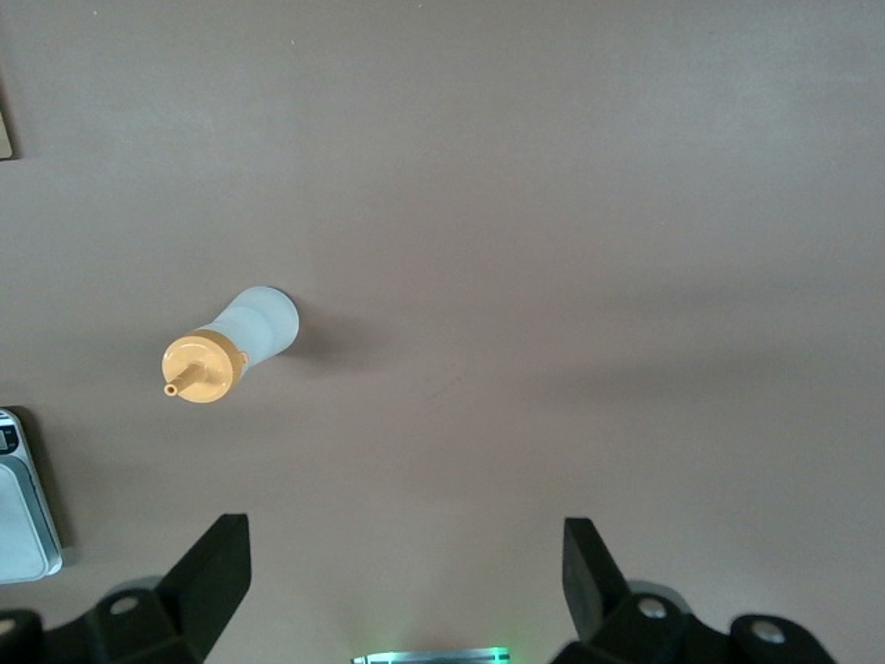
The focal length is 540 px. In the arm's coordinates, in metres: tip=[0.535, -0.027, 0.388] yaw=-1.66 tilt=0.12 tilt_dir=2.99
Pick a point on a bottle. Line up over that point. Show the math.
Bottle: at (203, 363)
Spot straight below the gripper: (433, 303)
Gap right in the picture ≈ -0.166 m
Gap up in the picture ≈ -0.014 m
Picture right, in the arm's axes = (cos(yaw), sin(yaw)) = (cos(-1.66), sin(-1.66)) = (-0.089, -0.996)
Picture up, in the arm's axes = (-sin(yaw), cos(yaw)) = (0.996, -0.089)
Move = gap right * picture right + gap up * picture up = -0.166 * (-0.089, -0.996) + (-0.014) * (0.996, -0.089) = (0.001, 0.167) m
New position = tip + move = (0.535, -0.027) + (0.001, 0.167) = (0.536, 0.140) m
Distance to move = sqrt(0.001^2 + 0.167^2) = 0.167 m
Lined up before the move (within 0.02 m)? 0.167 >= 0.02, so no
